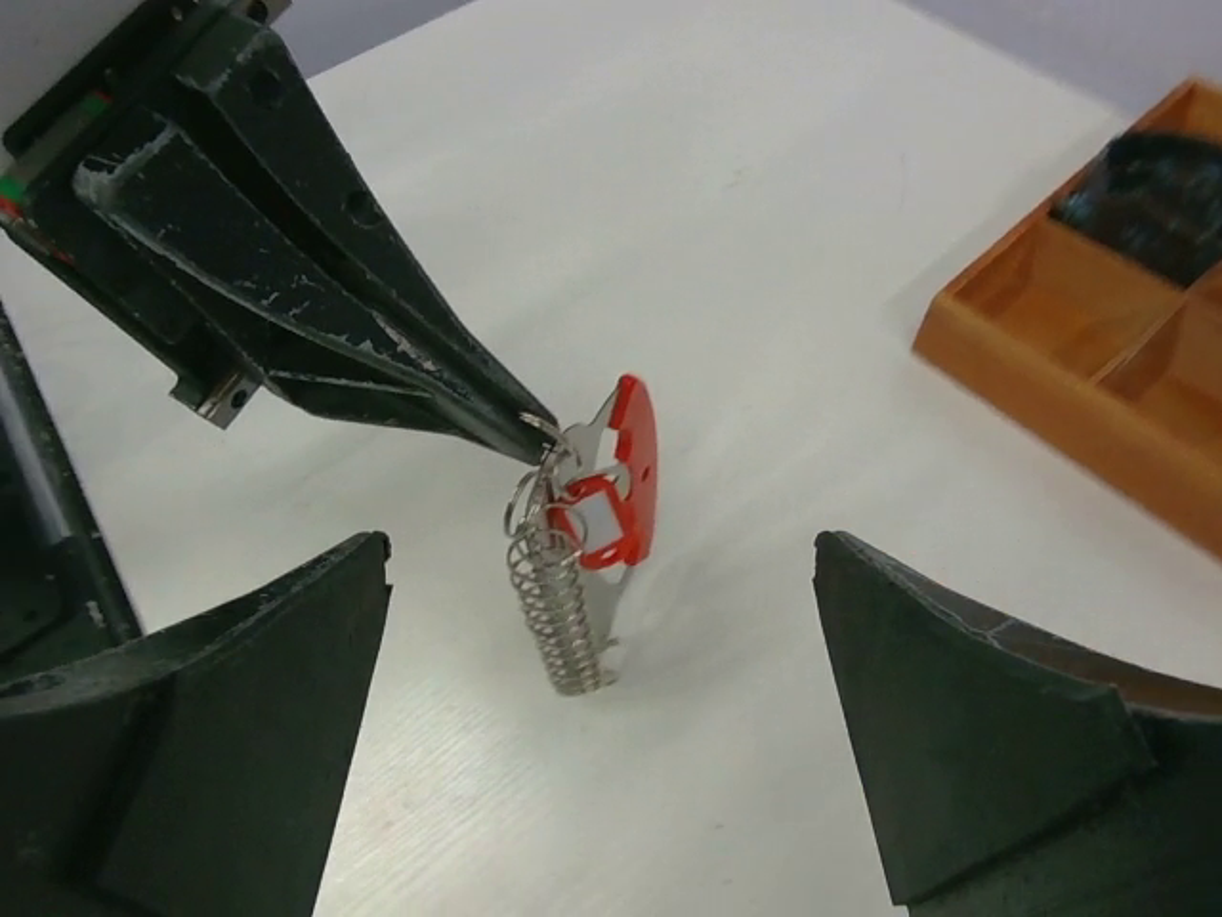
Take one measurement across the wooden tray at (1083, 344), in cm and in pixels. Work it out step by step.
Real size ≈ 10.3 cm
Edge pixels: (1062, 450), (1175, 285)
Apparent size = √((1175 - 1062)² + (450 - 285)²) = 200 px
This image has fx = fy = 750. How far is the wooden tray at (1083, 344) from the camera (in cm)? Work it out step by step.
Depth = focal length · real size / apparent size = 750 · 10.3 / 200 = 38.6 cm
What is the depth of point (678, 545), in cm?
37.8
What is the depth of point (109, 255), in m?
0.156
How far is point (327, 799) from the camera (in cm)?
11.6
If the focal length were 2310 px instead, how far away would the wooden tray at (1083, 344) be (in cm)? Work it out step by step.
Depth = focal length · real size / apparent size = 2310 · 10.3 / 200 = 119.0 cm
